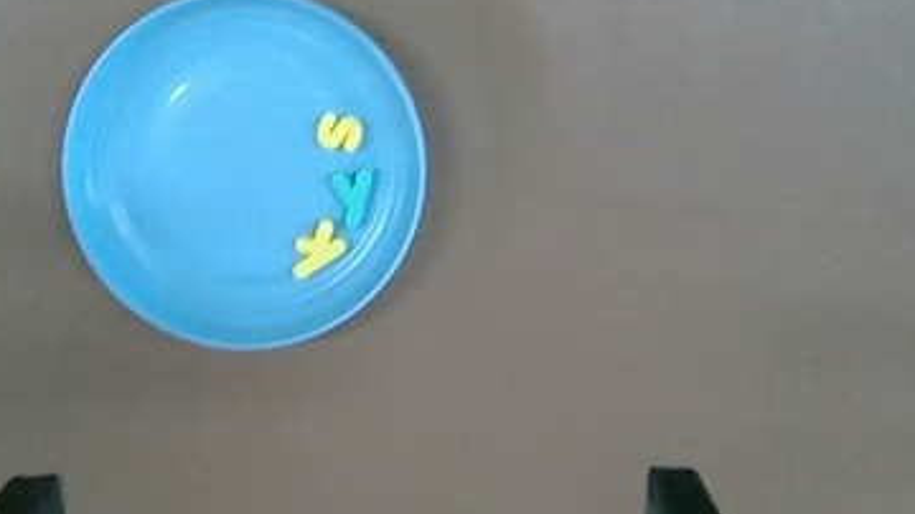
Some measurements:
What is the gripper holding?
Nothing
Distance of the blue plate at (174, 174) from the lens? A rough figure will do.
The blue plate at (174, 174) sits about 56 cm away.
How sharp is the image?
Slightly soft and grainy
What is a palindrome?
It is a word or phrase that reads the same forwards and backwards.
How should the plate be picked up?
Grip it by the rim and keep it level so nothing on it slides off.
